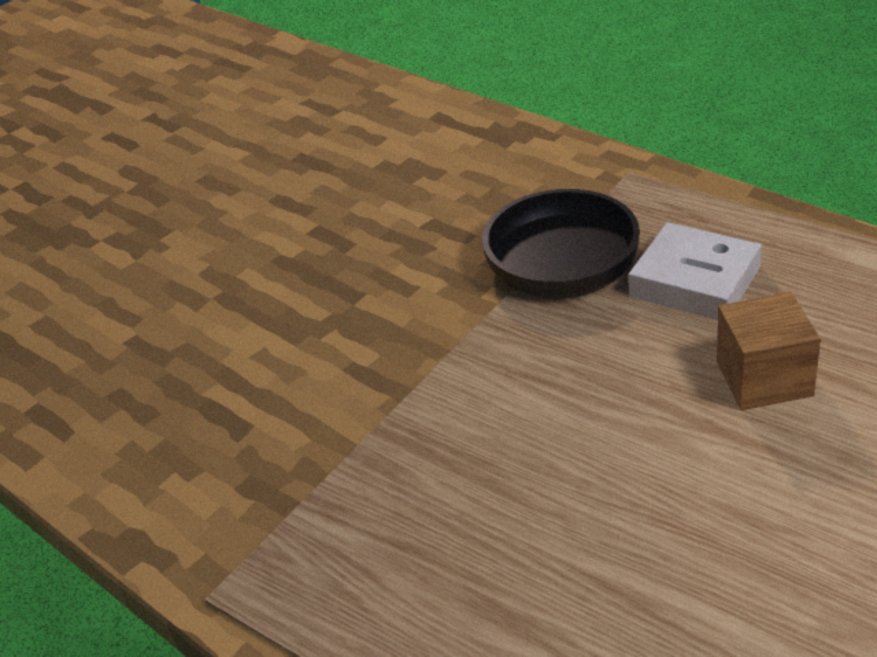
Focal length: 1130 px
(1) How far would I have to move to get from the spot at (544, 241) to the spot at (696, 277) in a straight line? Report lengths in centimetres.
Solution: 11.9
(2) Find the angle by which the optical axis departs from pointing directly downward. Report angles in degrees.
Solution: 50
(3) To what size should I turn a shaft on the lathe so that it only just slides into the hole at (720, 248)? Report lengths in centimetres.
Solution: 1.1
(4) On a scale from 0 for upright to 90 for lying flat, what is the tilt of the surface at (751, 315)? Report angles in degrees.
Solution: 90
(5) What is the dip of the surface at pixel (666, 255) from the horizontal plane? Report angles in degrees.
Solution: 0
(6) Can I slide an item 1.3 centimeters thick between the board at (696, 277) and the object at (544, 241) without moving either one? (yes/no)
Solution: No
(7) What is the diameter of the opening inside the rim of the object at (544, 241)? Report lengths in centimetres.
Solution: 9.8
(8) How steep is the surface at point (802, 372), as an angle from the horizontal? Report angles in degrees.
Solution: 90
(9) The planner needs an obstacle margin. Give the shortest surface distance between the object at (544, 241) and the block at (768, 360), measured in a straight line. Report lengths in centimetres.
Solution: 9.1
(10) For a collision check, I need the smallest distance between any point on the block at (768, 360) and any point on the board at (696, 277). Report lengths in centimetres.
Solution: 3.2
